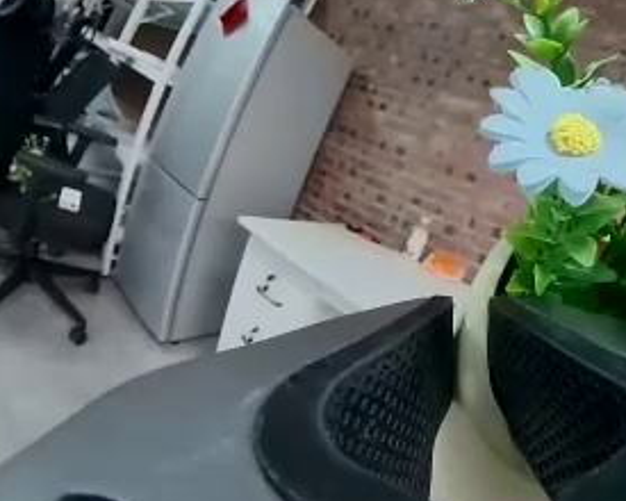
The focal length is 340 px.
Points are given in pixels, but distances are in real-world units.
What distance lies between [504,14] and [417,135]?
690mm

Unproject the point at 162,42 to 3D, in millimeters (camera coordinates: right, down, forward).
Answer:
(-1295, -1483, 2505)

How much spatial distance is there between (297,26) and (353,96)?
1.676ft

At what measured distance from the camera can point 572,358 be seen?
0.205 feet

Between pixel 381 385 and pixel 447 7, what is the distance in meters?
1.735

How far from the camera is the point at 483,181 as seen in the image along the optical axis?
4.002 ft

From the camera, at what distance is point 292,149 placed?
5.123 feet

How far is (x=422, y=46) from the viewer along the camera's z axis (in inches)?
53.32

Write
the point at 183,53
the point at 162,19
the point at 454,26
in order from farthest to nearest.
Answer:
the point at 162,19 > the point at 183,53 > the point at 454,26

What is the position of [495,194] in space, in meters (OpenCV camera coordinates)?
(0.683, -0.187, 1.194)

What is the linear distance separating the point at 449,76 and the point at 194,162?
111.5 cm

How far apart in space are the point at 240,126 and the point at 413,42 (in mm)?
888

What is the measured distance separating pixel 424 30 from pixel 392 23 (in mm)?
201

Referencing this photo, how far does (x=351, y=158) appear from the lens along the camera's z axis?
1.624m

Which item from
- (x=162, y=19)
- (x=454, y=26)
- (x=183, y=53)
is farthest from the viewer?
(x=162, y=19)

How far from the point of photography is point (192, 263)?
148.3cm

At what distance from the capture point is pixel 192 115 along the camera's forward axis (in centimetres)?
142.1

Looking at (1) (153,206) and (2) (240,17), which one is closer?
(2) (240,17)

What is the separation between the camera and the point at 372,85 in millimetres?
1543

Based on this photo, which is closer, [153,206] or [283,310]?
[283,310]

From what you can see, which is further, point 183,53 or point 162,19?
point 162,19

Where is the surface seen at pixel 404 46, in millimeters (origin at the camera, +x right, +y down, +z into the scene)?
(379, -959, 1420)

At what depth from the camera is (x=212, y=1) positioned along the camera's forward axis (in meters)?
1.437
